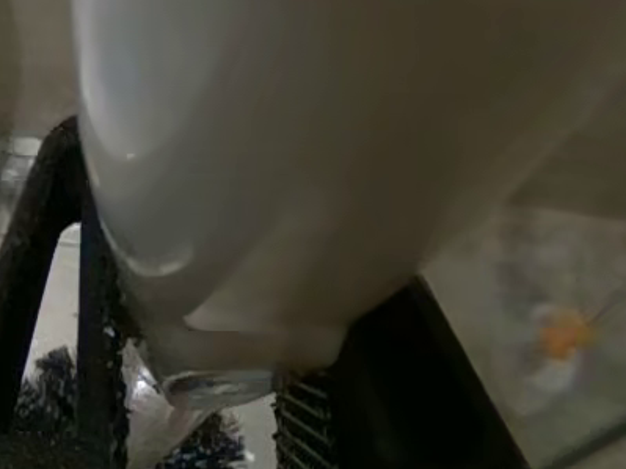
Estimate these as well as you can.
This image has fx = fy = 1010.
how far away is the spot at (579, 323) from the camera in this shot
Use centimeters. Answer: 115.9cm
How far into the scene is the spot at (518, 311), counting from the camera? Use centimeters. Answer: 114.5cm
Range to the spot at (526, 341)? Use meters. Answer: 1.128m
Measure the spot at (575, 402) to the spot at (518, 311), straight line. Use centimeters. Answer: 10.7cm
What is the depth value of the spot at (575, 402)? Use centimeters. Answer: 110.3cm
